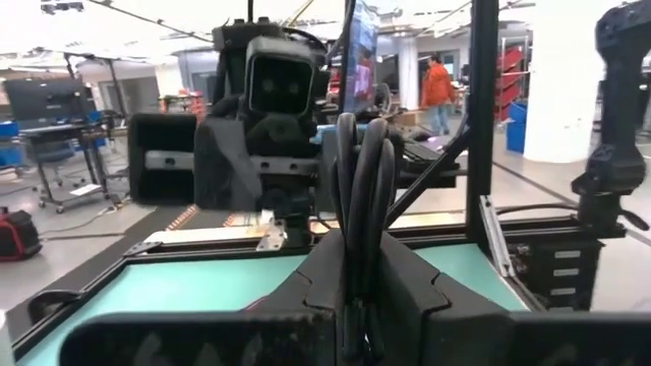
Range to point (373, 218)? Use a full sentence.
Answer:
Point (373, 218) lies at roughly 90 mm from the camera.
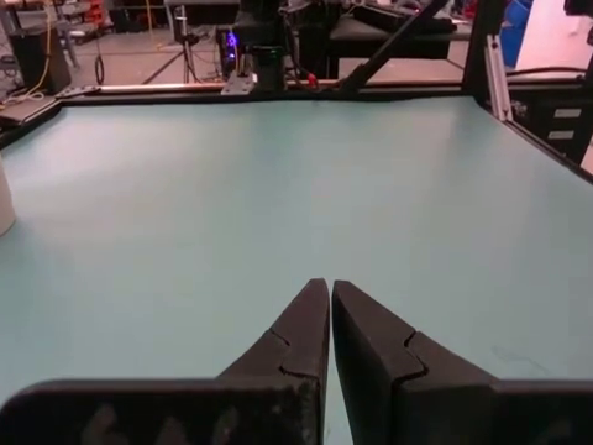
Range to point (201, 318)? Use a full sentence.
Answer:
Point (201, 318) lies at roughly 269 mm from the camera.
